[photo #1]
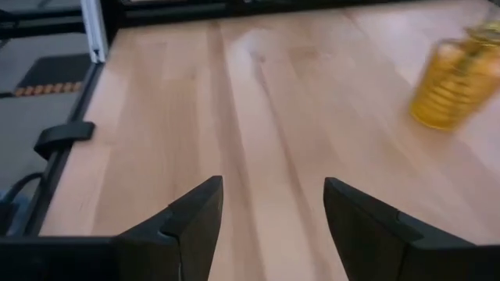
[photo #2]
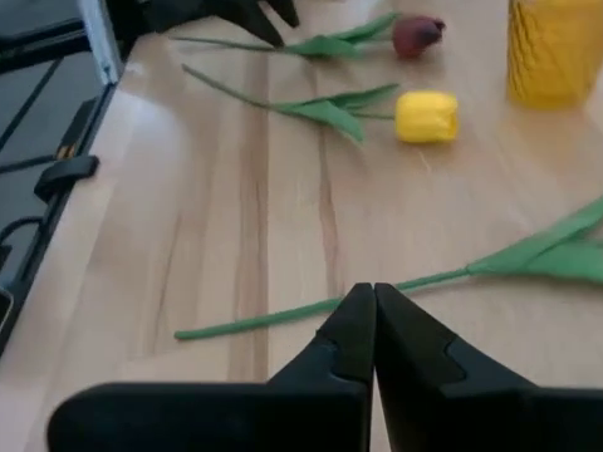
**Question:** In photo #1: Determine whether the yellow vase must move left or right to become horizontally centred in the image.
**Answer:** left

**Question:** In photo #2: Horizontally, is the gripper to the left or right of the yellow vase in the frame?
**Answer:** left

